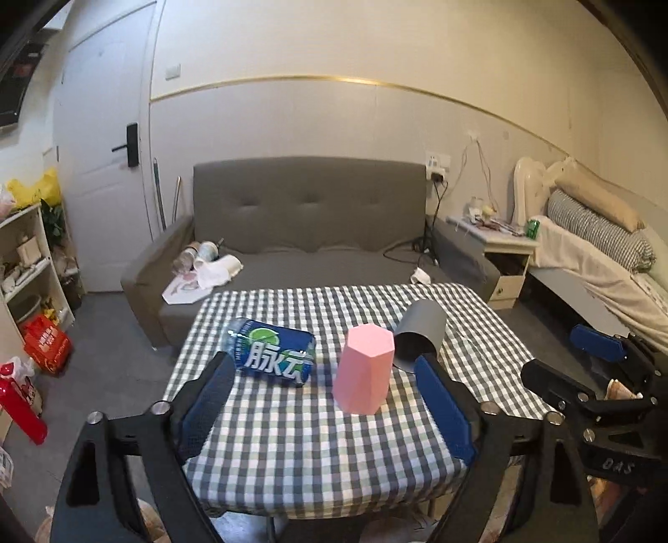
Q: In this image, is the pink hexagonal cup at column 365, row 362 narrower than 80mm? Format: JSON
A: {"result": true}
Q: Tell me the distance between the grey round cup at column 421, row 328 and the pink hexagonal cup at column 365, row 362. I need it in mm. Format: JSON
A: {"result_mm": 111}
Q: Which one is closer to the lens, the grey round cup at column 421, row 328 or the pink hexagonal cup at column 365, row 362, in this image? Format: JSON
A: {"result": "pink hexagonal cup"}
